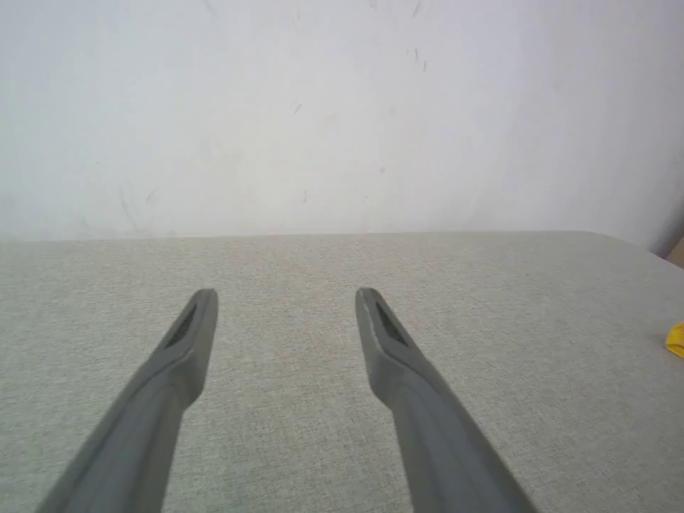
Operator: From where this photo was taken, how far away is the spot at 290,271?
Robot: 0.330 m
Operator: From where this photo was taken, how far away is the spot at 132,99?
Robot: 0.410 m
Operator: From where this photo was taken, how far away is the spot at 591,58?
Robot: 0.601 m
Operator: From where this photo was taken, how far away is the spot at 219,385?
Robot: 0.203 m
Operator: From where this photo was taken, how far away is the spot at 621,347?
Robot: 0.318 m
